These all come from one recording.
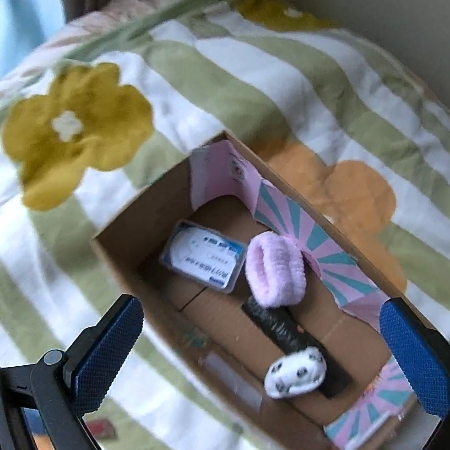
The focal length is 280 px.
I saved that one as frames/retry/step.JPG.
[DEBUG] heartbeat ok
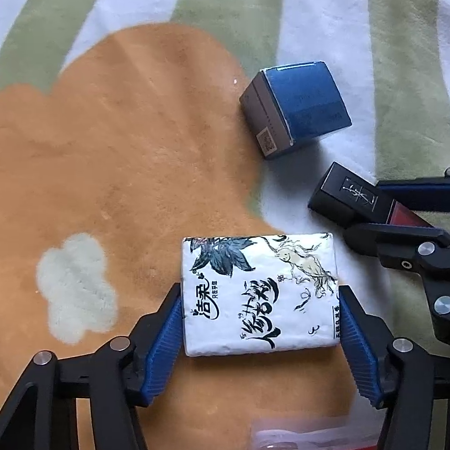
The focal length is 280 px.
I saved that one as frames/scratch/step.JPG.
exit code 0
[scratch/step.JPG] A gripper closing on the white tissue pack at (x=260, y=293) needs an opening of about 60 mm.
